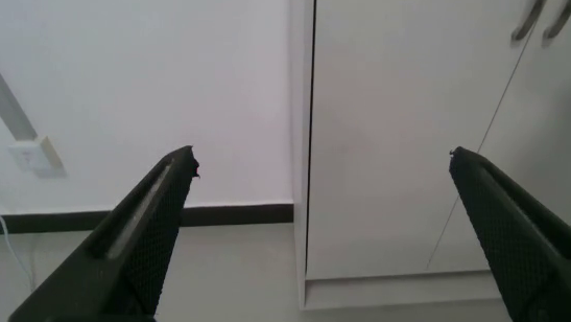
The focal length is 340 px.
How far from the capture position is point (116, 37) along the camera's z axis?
666 millimetres

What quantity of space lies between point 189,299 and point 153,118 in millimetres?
447

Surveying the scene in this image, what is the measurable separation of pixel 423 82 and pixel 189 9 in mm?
451

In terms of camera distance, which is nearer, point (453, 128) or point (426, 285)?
point (453, 128)

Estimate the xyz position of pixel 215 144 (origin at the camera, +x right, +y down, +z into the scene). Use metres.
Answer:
(-0.170, -0.039, 0.823)

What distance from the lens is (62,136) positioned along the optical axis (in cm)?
78.6

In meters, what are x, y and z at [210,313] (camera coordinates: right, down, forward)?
(-0.184, 0.369, 0.817)

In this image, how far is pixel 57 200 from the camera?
0.899m

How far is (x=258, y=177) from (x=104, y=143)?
0.371m

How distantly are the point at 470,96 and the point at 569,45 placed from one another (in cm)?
13.1

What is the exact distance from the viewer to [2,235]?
0.950 m

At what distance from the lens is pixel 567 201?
608 mm

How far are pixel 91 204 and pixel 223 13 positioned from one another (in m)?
0.625

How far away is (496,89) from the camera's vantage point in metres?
0.455

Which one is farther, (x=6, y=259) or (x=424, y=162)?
(x=6, y=259)

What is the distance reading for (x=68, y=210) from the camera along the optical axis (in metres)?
0.925

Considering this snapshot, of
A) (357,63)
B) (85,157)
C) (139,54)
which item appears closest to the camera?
(357,63)

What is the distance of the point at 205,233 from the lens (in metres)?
0.963

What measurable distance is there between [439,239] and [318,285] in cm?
32.7

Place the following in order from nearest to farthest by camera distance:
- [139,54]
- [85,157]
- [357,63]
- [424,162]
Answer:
[357,63], [424,162], [139,54], [85,157]

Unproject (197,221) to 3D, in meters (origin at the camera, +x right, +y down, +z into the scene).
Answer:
(-0.249, 0.169, 0.960)

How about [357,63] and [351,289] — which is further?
[351,289]

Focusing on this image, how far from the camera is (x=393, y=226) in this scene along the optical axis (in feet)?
2.062
